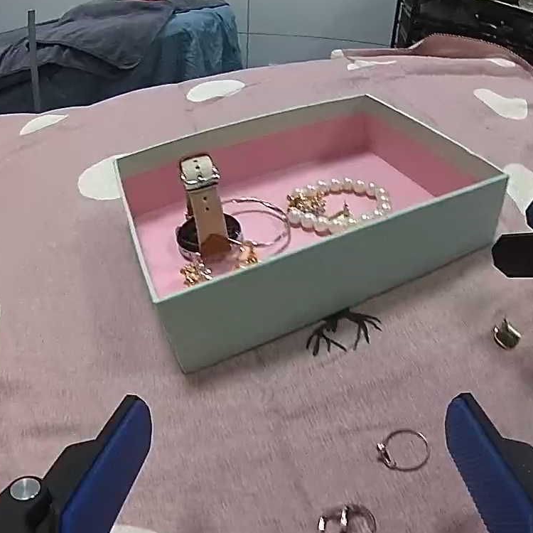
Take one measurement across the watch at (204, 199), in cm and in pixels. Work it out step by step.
Actual size ~ 5.8 cm
Endpoints: (195, 156), (216, 257)
Apparent size = sqrt((216 - 195)**2 + (257 - 156)**2) = 103 px
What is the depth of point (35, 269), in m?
0.24
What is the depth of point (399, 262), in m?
0.22
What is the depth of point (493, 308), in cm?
21.4
